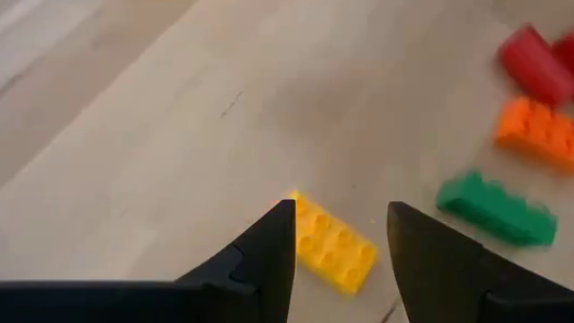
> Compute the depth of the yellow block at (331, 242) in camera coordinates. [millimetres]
210 mm
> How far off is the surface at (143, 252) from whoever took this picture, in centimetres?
22.0 cm
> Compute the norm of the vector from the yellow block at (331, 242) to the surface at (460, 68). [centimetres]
17.8 cm
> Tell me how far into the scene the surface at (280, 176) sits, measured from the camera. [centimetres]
24.0 cm
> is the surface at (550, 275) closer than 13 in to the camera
yep
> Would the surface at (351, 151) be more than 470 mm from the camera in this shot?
nope
